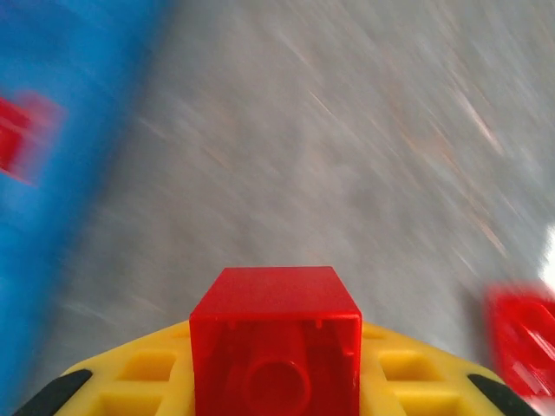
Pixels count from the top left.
what depth is the point at (268,252) at
Answer in cm.
About 21.1 cm.
How much farther off is the point at (216,156) than the point at (447,225) in cm?
About 4.6 cm.
What's the camera depth reading for the point at (327,157) in cm?
About 21.4 cm.
Which is nearer in depth, the point at (509,371) or the point at (220,96)?
The point at (509,371).
what's the real distance the point at (268,252) to the point at (327,157)
Answer in cm.
About 7.0 cm.
How much distance separates the camera from the point at (68,268) in cm?
About 24.2 cm.
What distance separates the point at (216,156) from the point at (509,371) in cm?
About 20.0 cm.
